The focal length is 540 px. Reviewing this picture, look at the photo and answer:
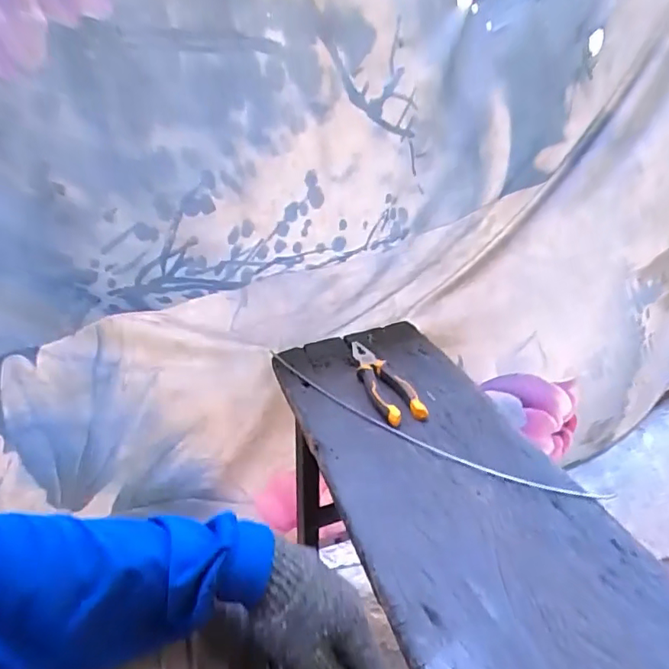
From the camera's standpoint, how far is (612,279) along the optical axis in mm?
928

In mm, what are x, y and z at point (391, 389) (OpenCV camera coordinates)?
(80, 77, 768)

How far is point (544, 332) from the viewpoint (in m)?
0.946

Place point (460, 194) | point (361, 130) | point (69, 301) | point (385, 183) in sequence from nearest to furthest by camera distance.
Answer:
point (69, 301) < point (361, 130) < point (385, 183) < point (460, 194)

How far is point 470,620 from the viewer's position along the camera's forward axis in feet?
1.569

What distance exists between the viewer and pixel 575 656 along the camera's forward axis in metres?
0.443

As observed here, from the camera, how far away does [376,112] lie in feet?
2.206

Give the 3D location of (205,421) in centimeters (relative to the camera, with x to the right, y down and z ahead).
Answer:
(-19.8, 13.3, 83.7)

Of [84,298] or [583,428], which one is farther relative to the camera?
[583,428]

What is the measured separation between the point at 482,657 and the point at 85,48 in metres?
0.671

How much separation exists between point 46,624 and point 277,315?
1.725 feet

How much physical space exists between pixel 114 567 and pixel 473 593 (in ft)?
1.041

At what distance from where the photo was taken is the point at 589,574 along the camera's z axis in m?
0.502

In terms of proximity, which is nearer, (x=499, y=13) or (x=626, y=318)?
(x=499, y=13)

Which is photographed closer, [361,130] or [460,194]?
[361,130]

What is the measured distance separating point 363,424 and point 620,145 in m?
0.631

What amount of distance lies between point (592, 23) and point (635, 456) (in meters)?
0.841

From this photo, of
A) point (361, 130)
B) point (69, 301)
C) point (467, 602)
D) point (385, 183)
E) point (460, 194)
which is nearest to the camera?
point (467, 602)

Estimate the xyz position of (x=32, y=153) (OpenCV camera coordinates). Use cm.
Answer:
(-28.6, -17.2, 51.5)

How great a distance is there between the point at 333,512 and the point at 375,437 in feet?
0.974

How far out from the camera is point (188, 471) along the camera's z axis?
84.1cm

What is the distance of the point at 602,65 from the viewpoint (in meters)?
0.826

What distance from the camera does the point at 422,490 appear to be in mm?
614
